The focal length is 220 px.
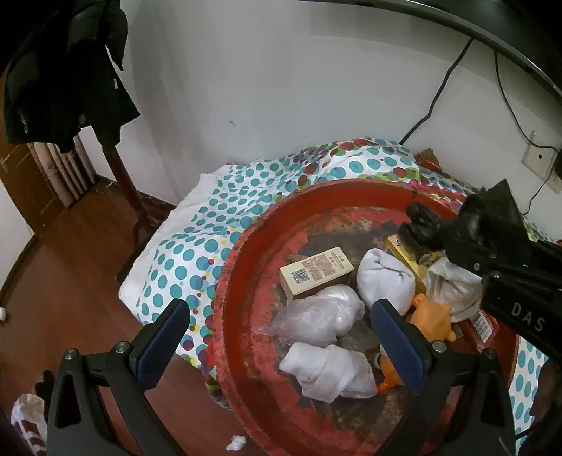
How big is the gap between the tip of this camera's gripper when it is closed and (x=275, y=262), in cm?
9.2

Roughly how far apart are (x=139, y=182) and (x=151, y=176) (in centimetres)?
22.4

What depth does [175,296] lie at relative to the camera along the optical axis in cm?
32.2

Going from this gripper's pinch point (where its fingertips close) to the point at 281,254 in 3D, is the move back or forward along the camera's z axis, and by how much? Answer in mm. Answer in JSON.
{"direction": "forward", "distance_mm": 97}

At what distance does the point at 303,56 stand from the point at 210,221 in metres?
0.416

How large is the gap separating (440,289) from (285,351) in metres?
0.146

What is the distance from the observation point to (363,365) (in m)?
0.118

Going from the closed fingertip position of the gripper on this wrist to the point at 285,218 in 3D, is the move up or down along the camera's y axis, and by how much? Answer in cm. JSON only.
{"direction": "up", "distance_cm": 5.7}

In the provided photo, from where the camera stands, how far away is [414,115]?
30.8cm

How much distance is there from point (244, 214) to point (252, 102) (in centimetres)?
28.2

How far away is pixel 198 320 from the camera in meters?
0.313

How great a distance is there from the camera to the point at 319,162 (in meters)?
0.374

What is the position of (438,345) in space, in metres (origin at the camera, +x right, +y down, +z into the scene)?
(0.061, 0.041, 0.059)

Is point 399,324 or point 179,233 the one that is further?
point 179,233

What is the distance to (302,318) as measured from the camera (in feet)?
0.460

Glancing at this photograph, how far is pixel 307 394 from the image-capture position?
0.120 meters

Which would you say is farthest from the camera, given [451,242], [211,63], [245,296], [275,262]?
[211,63]

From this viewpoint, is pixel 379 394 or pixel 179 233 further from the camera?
pixel 179 233

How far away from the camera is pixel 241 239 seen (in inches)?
7.72

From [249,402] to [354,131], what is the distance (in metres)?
0.480

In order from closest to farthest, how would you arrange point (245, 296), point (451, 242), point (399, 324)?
1. point (399, 324)
2. point (451, 242)
3. point (245, 296)

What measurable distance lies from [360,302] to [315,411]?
0.097m

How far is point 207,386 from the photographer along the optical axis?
178 millimetres

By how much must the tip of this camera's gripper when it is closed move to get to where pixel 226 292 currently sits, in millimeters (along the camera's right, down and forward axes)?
(-42, 7, 30)

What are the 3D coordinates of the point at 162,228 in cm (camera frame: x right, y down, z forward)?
(-27.7, -2.3, 45.4)

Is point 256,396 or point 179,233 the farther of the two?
point 179,233

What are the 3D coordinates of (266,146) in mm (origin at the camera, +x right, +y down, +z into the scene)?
(-37, -244, 535)
